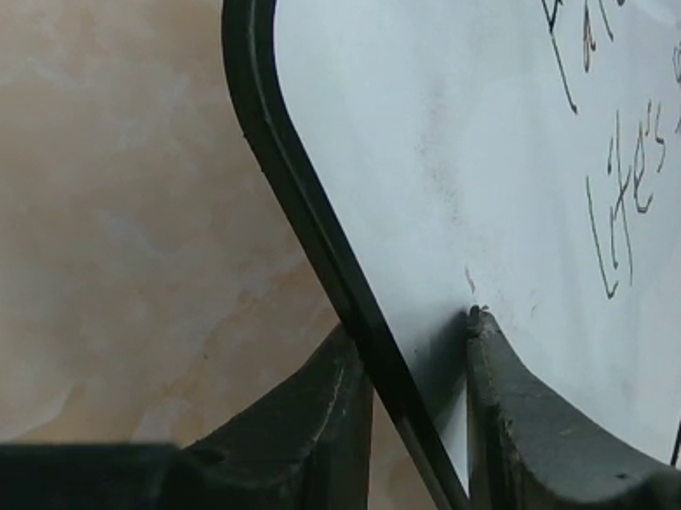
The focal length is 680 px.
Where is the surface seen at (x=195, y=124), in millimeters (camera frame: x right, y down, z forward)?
(-61, -56, 298)

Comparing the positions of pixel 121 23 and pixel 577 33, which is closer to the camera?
pixel 577 33

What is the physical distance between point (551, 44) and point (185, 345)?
16.5cm

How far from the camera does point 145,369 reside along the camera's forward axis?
24.7 cm

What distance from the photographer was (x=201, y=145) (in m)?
0.295

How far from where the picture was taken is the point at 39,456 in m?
0.035

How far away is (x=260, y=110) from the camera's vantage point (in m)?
0.095

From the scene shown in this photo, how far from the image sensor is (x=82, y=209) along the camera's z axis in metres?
0.259

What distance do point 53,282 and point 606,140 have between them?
19.3cm

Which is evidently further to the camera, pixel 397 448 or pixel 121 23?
pixel 121 23

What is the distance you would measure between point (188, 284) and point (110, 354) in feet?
0.128

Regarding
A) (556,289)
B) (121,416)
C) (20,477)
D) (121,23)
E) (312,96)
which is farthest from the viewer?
(121,23)

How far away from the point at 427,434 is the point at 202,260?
163mm

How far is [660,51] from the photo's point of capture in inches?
10.53

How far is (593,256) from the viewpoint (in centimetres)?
20.9

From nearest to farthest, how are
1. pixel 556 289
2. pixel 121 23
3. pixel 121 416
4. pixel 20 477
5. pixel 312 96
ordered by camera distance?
pixel 20 477
pixel 312 96
pixel 556 289
pixel 121 416
pixel 121 23

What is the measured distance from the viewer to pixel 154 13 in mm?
311

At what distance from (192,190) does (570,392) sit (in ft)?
0.554

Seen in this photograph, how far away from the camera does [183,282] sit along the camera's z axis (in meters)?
0.266

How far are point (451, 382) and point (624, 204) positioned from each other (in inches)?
5.27

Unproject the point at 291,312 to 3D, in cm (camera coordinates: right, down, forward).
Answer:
(-1.9, 2.3, 28.3)

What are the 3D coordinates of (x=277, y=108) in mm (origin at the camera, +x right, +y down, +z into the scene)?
(-9, -21, 96)

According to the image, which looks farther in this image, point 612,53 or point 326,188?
point 612,53
